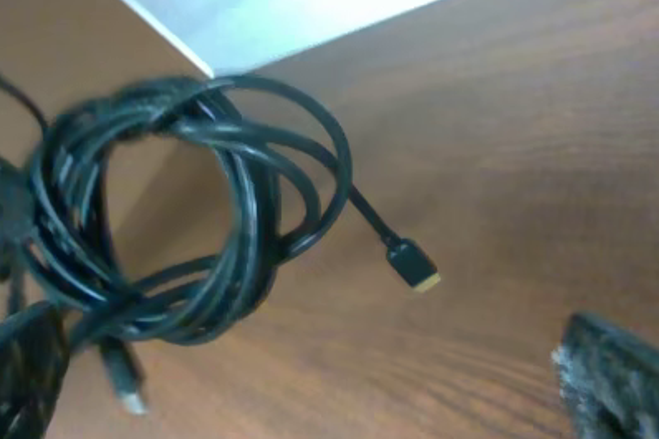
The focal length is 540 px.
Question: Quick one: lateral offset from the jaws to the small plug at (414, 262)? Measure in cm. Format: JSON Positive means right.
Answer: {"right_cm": 4.6}

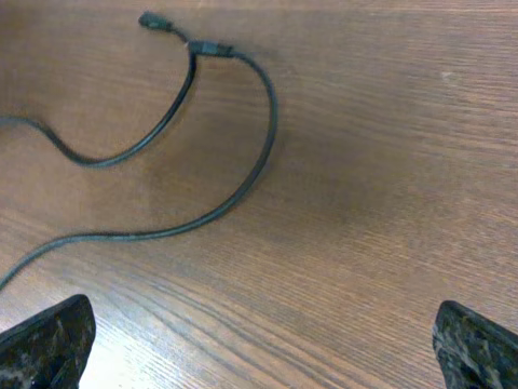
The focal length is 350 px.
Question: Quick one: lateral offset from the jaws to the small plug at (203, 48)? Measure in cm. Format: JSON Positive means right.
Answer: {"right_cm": -5.7}

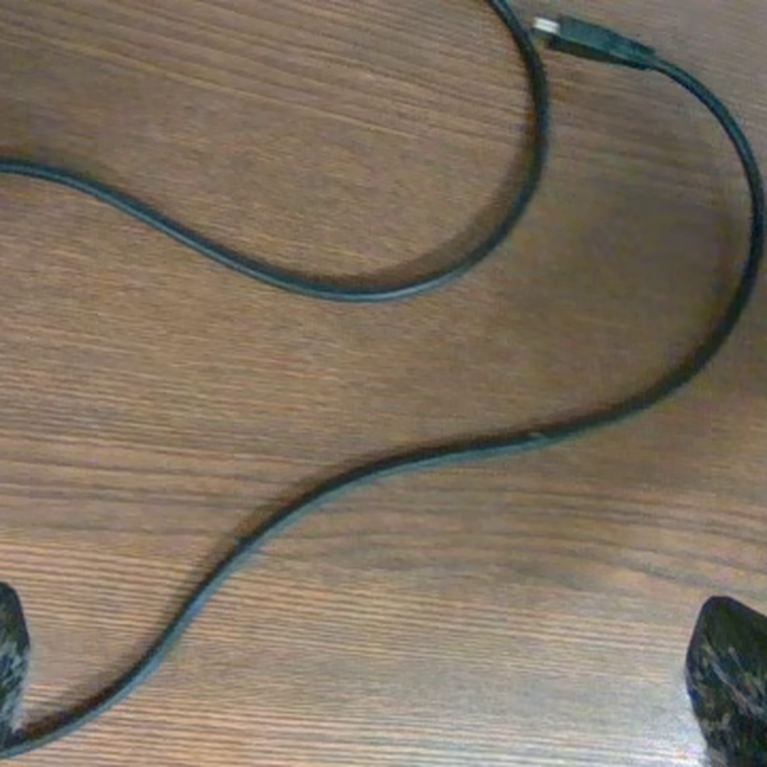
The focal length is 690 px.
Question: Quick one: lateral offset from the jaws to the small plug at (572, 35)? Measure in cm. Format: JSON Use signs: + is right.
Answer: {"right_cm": 8.5}

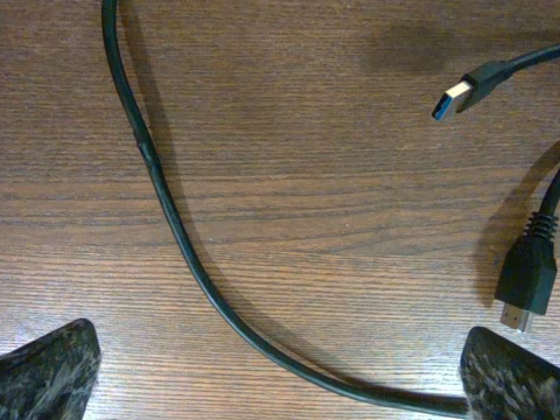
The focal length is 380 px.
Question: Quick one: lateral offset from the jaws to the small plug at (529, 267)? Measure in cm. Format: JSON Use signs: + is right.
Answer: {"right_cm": 10.4}

